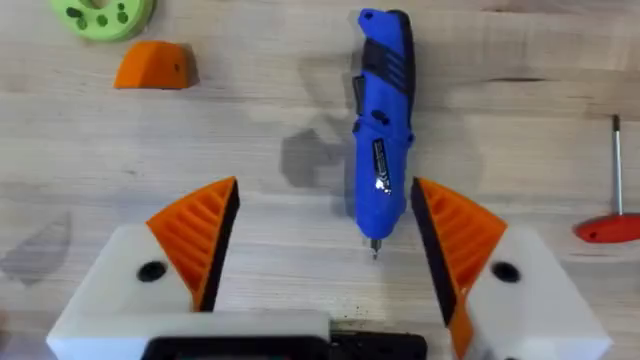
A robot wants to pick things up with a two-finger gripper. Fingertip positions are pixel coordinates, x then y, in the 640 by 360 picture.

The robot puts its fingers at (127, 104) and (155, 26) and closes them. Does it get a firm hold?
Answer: Yes

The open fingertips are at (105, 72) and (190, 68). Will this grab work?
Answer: Yes

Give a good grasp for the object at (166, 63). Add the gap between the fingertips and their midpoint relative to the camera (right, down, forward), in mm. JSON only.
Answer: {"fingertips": [[105, 65], [190, 66]], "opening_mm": 69, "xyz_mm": [-141, -87, 292]}

